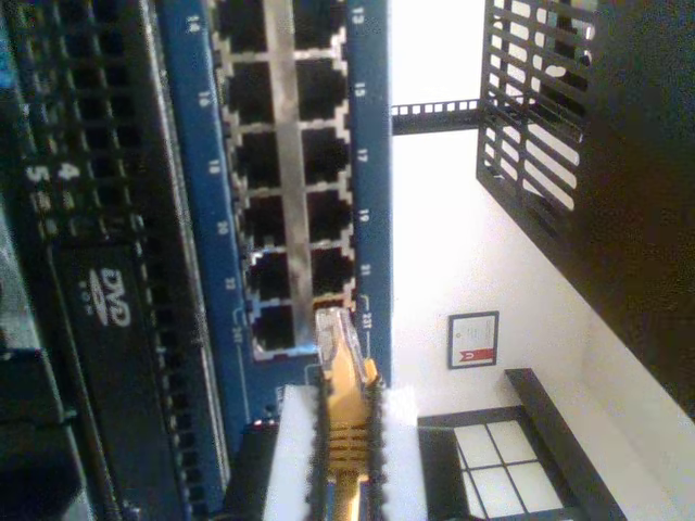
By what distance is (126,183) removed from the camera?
127mm

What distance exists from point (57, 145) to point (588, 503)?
4.998m

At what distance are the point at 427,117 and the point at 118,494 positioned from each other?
0.815 m

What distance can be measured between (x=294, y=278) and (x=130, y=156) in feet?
0.154

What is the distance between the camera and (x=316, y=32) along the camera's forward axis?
0.433 feet

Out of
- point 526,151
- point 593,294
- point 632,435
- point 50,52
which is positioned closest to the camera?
point 50,52

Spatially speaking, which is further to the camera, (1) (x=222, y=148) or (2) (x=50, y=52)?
(1) (x=222, y=148)

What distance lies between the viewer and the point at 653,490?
4.447 meters

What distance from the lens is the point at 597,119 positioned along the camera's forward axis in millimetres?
371

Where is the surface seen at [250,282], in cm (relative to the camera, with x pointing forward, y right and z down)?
(15.4, -2.5, 0.6)

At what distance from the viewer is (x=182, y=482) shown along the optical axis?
0.162 meters

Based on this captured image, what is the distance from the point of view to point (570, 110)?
0.415 metres

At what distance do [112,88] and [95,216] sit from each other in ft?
0.082

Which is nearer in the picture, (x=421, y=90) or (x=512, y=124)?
(x=512, y=124)

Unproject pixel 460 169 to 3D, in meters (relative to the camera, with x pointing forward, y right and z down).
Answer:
(4.404, 0.701, -0.590)

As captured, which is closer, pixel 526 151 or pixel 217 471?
pixel 217 471

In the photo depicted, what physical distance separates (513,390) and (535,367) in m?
0.323

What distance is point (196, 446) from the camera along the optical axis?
158 millimetres

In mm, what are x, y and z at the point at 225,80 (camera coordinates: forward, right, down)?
(133, -26, -36)

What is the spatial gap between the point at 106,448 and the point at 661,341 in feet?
0.875

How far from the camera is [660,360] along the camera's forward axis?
326 mm

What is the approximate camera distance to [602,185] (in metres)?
0.373

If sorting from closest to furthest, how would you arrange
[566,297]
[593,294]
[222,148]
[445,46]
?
[222,148] → [593,294] → [445,46] → [566,297]
